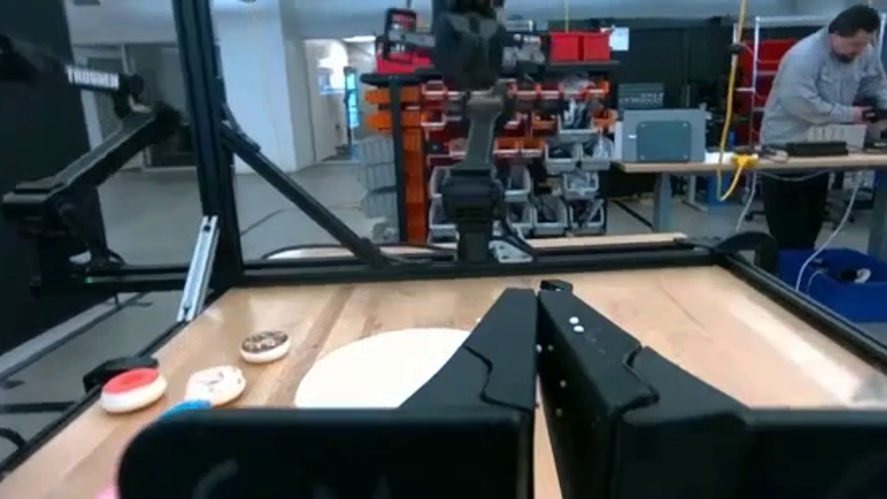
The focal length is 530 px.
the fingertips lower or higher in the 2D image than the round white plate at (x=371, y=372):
higher
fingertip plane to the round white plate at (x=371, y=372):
30.5 centimetres
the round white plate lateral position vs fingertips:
left by 11.6 centimetres
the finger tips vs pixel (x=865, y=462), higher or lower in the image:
higher
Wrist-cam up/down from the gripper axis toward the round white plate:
down
